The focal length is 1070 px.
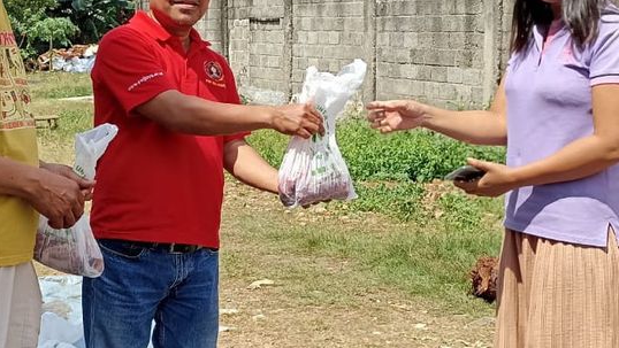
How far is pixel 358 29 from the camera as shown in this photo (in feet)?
45.8

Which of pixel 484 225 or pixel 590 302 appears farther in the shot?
pixel 484 225

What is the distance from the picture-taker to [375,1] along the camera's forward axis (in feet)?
44.2

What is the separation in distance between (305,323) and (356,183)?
3.81 metres

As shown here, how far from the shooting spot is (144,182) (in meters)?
3.03

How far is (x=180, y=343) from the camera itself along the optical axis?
3205 millimetres

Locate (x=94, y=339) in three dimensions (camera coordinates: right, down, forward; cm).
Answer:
(-62, 48, 307)

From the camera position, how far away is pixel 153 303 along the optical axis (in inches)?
121

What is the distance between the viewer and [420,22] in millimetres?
12613

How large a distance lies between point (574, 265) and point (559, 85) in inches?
20.5

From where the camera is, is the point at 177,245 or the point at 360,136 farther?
the point at 360,136

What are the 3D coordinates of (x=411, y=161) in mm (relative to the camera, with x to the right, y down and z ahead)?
(945, -116, 10023)

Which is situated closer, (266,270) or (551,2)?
(551,2)

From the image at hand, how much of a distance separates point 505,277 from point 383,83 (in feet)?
33.7

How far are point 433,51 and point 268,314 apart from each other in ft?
22.3

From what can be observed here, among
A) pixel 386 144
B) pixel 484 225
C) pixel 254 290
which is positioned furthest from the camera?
pixel 386 144

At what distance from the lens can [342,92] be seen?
10.8 ft

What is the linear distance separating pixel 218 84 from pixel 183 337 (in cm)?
78

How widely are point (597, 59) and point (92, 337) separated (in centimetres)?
164

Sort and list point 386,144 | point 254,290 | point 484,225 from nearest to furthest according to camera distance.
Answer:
point 254,290 → point 484,225 → point 386,144

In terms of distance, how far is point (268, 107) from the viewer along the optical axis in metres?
3.11

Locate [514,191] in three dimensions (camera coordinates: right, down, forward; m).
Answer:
(0.62, 0.05, 3.29)

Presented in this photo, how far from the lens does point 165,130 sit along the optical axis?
3055 mm
